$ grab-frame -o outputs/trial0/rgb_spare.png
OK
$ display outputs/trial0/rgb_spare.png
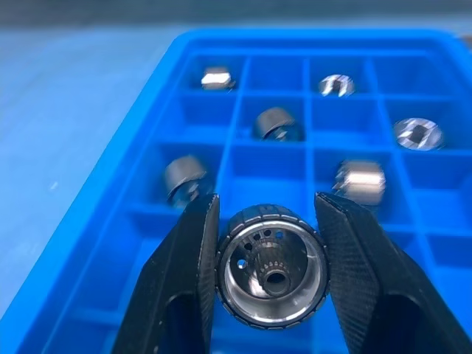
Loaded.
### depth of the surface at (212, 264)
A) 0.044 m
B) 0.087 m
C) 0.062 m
B

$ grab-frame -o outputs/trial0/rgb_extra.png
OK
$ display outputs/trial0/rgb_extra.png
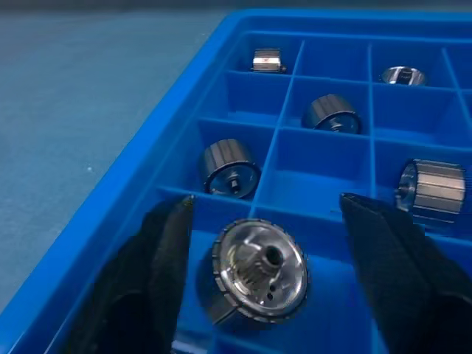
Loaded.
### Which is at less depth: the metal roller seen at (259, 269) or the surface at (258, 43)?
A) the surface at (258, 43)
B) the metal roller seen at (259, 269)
B

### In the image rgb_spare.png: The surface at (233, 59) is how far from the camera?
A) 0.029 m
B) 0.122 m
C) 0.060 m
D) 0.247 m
D

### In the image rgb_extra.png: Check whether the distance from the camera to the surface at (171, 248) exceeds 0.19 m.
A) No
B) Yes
A

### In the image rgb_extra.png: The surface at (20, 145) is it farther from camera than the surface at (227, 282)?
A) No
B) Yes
B

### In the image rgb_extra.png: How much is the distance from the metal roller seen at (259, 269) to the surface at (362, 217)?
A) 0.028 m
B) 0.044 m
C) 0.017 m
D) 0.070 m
B

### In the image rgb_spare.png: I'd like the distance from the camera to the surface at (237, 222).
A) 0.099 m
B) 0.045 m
A

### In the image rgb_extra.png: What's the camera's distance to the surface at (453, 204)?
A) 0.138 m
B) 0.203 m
A

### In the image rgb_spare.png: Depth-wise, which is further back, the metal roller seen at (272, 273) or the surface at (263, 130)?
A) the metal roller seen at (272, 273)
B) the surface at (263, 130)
B

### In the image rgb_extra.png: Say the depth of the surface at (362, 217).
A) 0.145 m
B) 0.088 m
B

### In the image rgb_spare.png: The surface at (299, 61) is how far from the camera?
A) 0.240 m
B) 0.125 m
A

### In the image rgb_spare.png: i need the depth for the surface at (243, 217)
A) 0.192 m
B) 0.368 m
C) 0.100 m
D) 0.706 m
C

